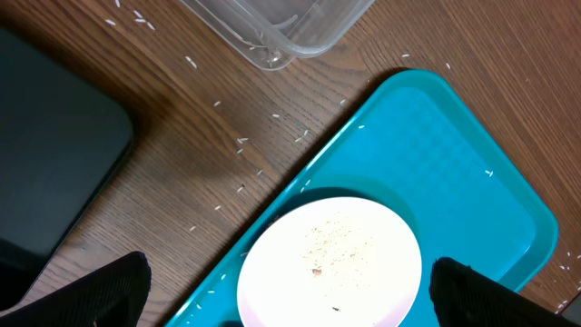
Is point [320, 252] farther from the camera than point [176, 13], or is it the other way around?
point [320, 252]
What distance is point [322, 242] from the camera at (mm)?
289
Point [390, 252] — depth (mm)?
305
